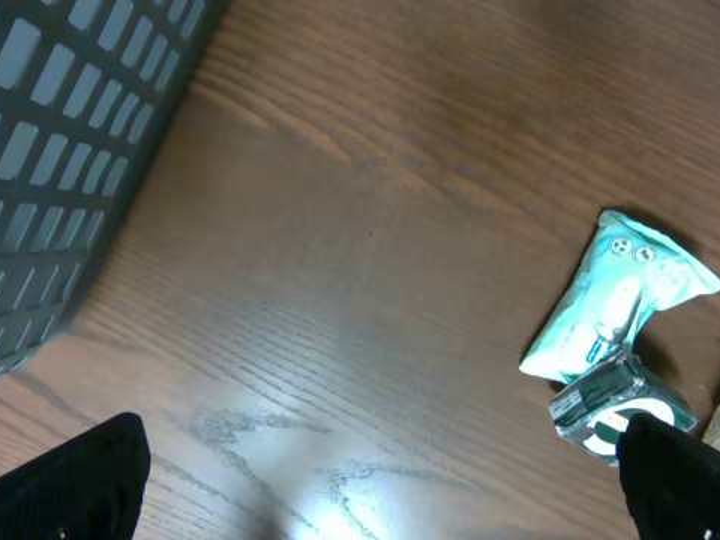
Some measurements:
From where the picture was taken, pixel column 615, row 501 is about 13 inches away.
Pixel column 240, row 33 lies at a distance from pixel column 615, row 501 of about 17 inches.
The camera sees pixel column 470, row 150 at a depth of 13 inches.
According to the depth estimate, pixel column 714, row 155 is 13 inches from the camera.
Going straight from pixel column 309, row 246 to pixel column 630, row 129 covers 9 inches.
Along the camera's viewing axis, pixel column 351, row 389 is 14 inches out.
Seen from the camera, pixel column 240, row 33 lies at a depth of 14 inches.
